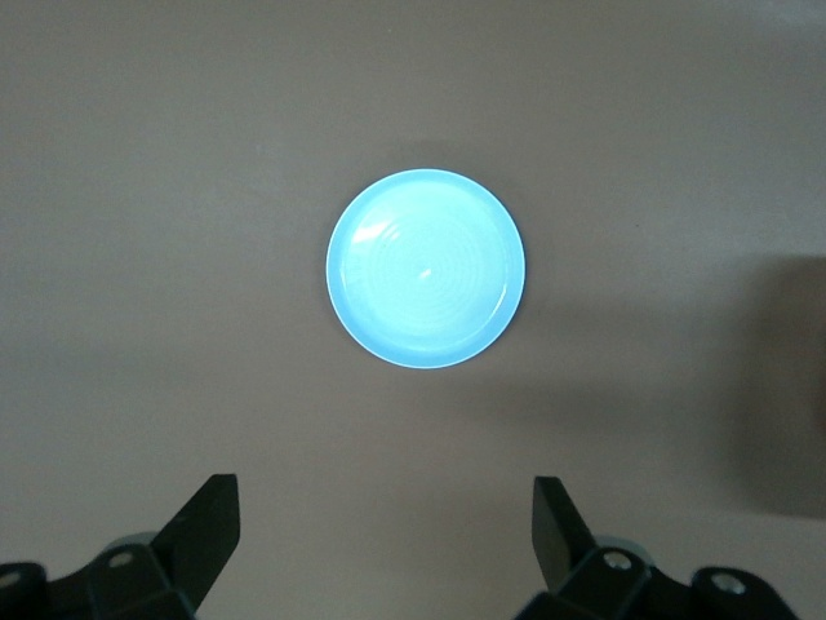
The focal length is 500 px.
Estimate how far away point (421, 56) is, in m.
0.46
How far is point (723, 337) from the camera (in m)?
0.48
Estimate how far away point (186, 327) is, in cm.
50.3
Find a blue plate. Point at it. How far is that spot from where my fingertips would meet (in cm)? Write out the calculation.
Where the fingertips would meet: at (385, 504), depth ~ 16.4 cm
Blue plate: at (426, 255), depth ~ 47.8 cm
Forward = object depth - fingertip depth = 47.8 - 16.4 = 31.4 cm
Right of the fingertips ~ 1.9 cm
Down from the fingertips ~ -12.0 cm
Straight-line distance = sqrt(forward**2 + right**2 + down**2) = sqrt(31.4**2 + 1.9**2 + (-12.0)**2) = 33.7 cm
